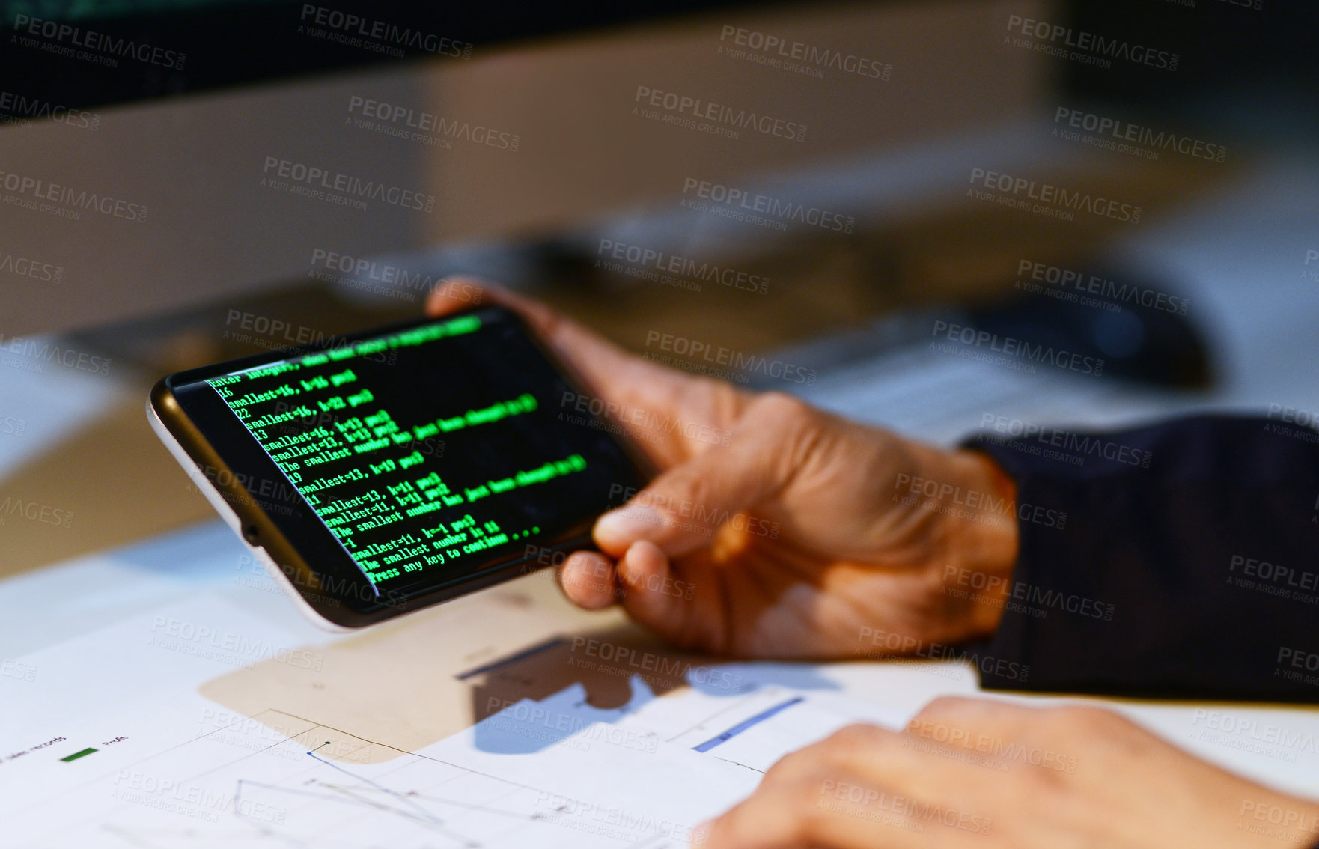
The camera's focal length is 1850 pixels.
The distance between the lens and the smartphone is 18.2 inches.
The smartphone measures 2.8 inches across.
